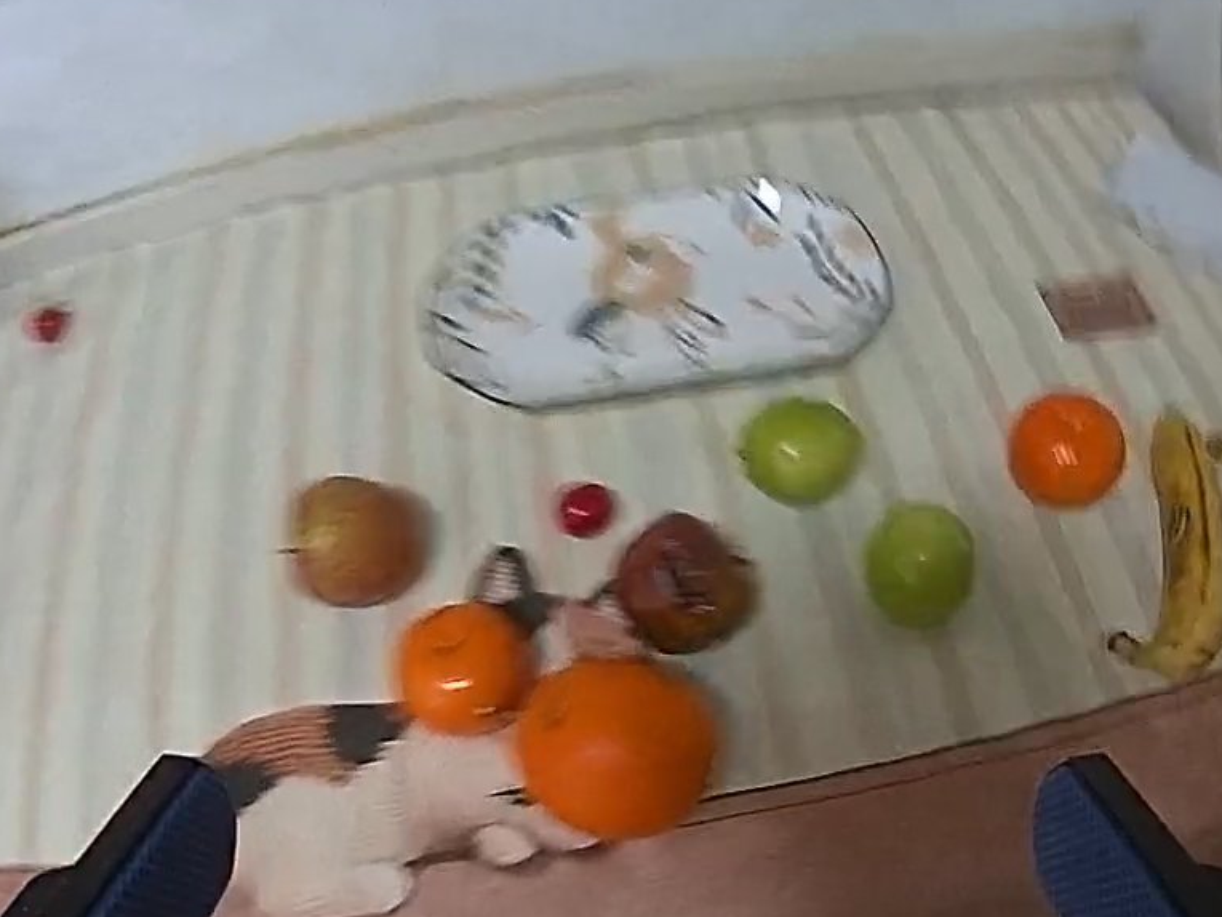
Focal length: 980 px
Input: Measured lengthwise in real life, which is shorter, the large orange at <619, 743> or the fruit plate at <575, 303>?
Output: the large orange
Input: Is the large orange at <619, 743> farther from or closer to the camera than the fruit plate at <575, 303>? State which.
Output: closer
